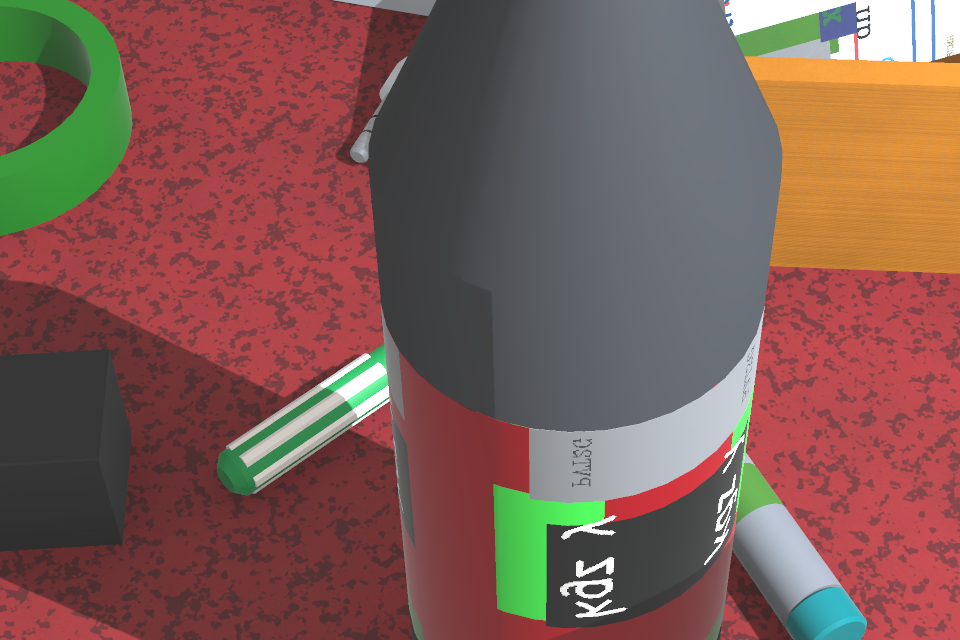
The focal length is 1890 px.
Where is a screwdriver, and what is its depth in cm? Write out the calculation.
Pixel: (305, 425)
Edges: (294, 400), (324, 445)
Span in the image = sqrt((324 - 294)^2 + (445 - 400)^2) = 54 px
True span ≈ 1.5 cm
Distance from the camera = focal length * true span / span in the image = 1890 * 1.5 / 54 = 52.5 cm
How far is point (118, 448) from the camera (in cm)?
52.0
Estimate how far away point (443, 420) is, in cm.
36.3
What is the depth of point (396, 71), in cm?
62.8
